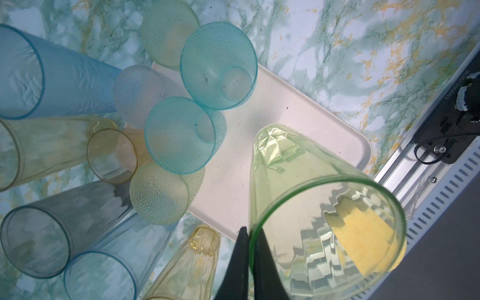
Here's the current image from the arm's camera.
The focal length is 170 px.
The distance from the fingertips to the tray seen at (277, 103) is 219 mm.
